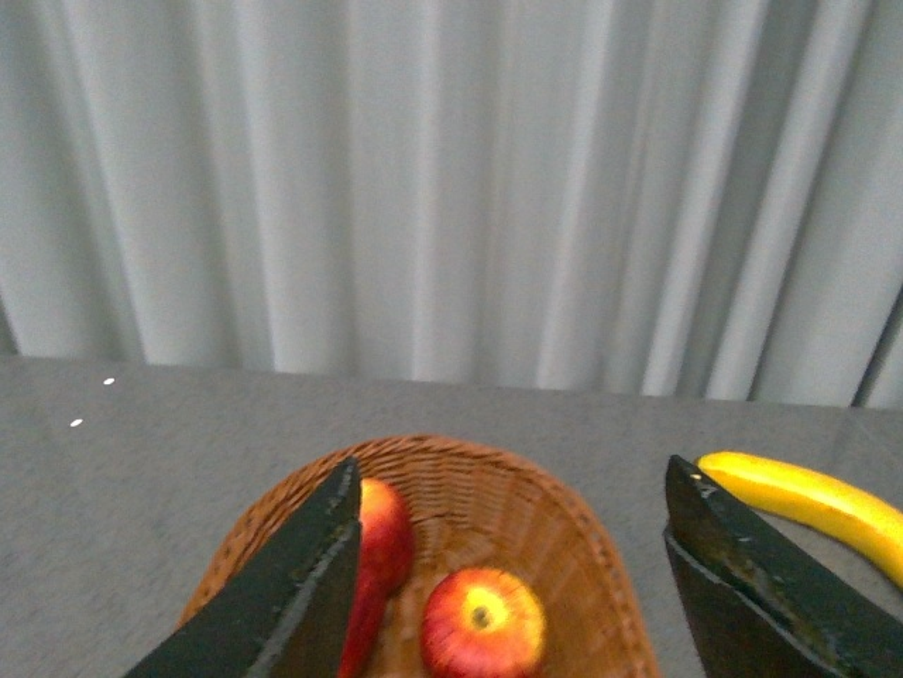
Question: the apple basket at x=466, y=452 less than 59 cm from the end effector fingertips
Answer: yes

